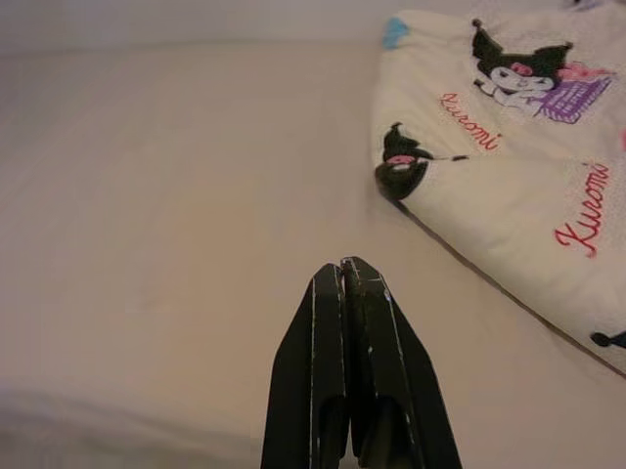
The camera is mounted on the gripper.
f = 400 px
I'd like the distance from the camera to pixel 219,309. Approximately 52.1 cm
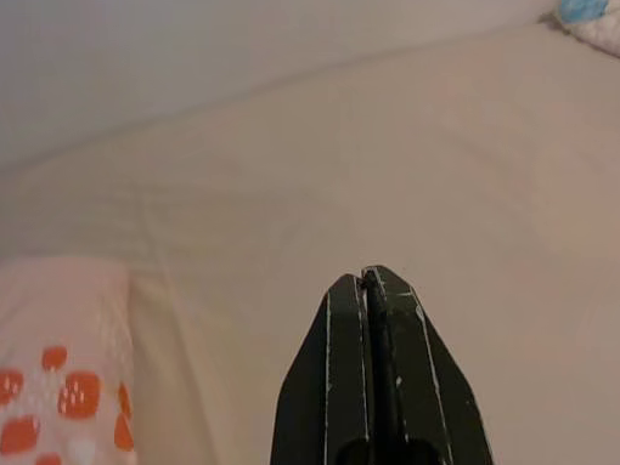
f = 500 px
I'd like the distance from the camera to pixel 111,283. Approximately 56.6 cm
